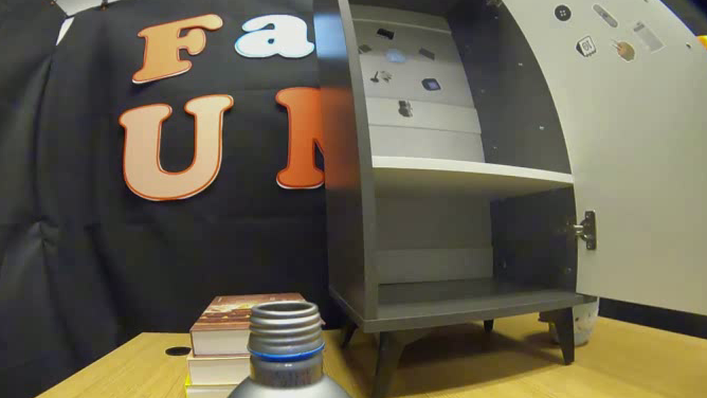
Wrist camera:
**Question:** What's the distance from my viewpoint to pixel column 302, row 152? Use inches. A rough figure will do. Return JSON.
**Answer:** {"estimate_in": 32}

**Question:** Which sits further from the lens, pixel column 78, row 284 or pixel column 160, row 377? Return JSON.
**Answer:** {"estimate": "pixel column 78, row 284"}

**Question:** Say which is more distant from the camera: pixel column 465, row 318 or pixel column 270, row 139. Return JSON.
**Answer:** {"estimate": "pixel column 270, row 139"}

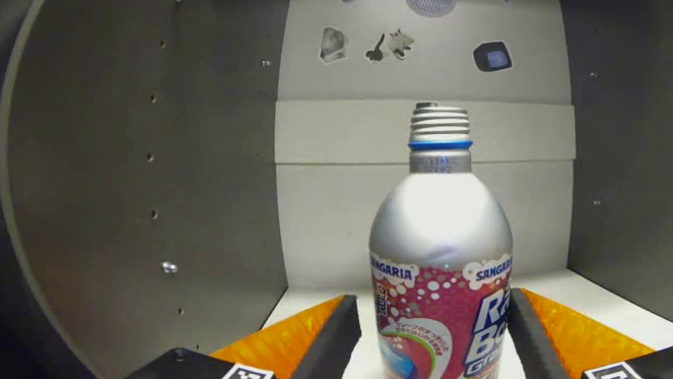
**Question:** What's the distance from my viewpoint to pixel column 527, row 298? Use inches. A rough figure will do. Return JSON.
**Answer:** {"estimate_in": 5}

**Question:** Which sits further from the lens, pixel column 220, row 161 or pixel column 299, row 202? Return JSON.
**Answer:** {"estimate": "pixel column 299, row 202"}

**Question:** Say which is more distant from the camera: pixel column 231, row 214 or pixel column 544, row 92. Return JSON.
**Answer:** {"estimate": "pixel column 544, row 92"}

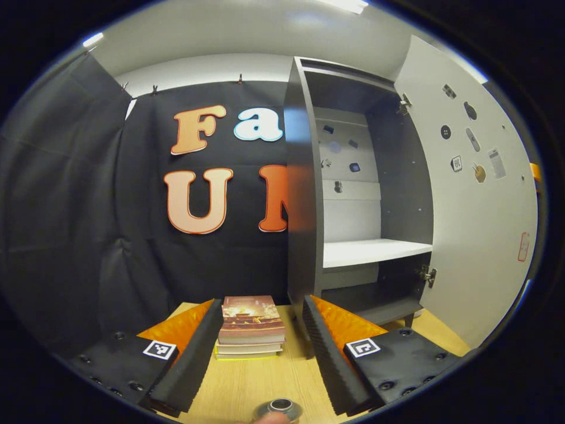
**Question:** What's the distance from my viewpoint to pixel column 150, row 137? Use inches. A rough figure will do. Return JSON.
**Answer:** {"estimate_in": 28}

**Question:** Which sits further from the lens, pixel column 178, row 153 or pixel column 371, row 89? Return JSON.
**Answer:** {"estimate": "pixel column 178, row 153"}

